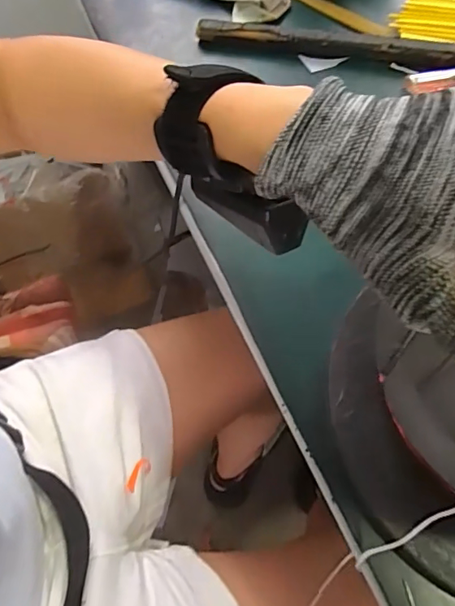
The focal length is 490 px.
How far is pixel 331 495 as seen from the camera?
319 mm

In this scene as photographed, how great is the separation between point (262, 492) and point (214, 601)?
1.687ft

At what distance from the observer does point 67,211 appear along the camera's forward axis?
790 mm

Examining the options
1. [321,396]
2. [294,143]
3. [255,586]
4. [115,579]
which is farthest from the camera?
[255,586]

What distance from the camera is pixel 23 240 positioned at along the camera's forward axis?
2.655ft

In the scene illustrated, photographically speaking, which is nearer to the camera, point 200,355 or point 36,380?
point 36,380

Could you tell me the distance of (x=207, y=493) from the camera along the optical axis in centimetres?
96.8

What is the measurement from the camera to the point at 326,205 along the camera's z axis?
6.78 inches

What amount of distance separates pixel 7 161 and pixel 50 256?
1.037 feet

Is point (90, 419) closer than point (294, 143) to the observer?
No

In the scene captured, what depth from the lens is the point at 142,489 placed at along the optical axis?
50.4cm

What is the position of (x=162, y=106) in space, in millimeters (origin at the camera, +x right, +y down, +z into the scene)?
(-30, -92, 211)

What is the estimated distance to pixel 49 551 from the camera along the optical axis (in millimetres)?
426

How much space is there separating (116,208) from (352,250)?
0.723 metres

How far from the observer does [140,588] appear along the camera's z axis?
455mm

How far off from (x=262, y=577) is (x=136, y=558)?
11.4 centimetres

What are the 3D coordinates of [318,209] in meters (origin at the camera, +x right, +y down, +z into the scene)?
(0.033, -0.036, 0.177)

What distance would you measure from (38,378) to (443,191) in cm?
46.5

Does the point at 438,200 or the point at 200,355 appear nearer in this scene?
the point at 438,200

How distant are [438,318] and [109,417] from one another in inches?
15.54

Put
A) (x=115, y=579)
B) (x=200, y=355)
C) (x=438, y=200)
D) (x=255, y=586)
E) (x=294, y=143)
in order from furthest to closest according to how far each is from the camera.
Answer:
(x=200, y=355)
(x=255, y=586)
(x=115, y=579)
(x=294, y=143)
(x=438, y=200)

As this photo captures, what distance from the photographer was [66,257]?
0.856 metres

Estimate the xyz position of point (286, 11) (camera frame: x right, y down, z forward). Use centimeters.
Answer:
(6.4, -31.7, 47.5)
